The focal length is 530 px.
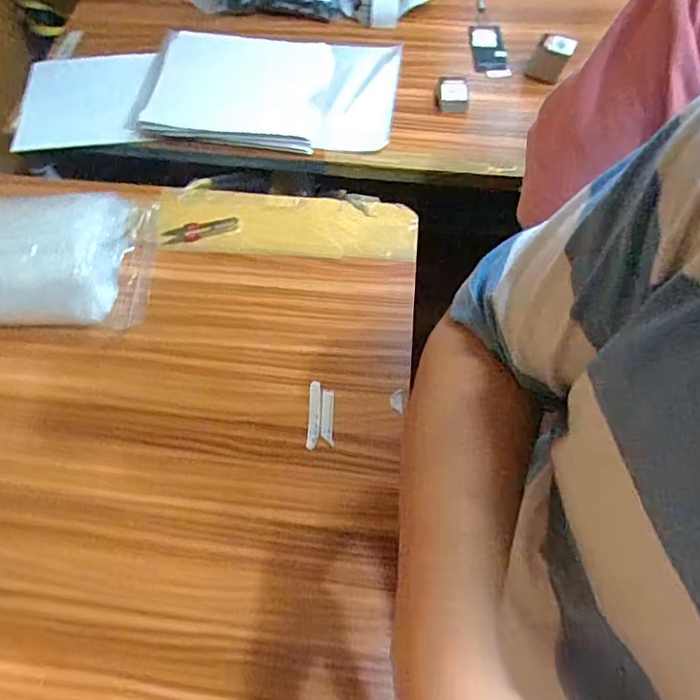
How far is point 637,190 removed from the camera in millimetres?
250

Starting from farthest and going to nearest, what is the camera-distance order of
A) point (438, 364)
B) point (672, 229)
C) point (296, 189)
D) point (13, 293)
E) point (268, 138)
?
point (296, 189)
point (268, 138)
point (13, 293)
point (438, 364)
point (672, 229)

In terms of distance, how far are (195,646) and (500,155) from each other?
71.2 cm

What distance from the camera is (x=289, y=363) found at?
631mm

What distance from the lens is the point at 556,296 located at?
0.297 meters

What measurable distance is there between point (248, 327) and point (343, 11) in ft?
1.977

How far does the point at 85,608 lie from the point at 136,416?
19.2 centimetres

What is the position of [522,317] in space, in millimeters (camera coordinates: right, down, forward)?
(99, -20, 319)

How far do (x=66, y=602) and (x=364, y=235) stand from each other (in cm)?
53.1

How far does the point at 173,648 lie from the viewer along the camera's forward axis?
0.510m

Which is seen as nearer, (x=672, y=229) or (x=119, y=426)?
(x=672, y=229)

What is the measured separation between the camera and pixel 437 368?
1.185ft

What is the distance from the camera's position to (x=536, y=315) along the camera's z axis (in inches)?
12.16

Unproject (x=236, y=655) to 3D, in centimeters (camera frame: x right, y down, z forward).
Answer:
(-10.7, 28.1, 51.0)

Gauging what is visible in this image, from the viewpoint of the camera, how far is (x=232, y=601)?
0.527 m

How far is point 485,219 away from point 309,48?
38.5 centimetres

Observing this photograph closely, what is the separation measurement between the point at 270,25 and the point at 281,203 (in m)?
0.388

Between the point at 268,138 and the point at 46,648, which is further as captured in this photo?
the point at 268,138

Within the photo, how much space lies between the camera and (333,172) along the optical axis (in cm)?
78.6

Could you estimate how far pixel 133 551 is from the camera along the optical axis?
542 mm

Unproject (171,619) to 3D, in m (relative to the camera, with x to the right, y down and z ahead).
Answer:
(-0.172, 0.257, 0.520)

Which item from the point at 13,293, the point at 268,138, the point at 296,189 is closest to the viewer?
the point at 13,293
